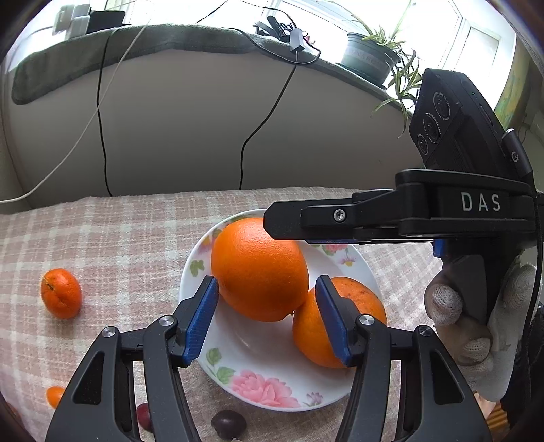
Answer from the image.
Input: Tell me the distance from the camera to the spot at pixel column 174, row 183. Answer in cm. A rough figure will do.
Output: Roughly 34 cm.
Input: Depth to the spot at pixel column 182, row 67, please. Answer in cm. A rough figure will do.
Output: Roughly 21 cm.
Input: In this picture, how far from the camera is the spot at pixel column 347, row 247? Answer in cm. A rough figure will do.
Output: Roughly 21 cm.
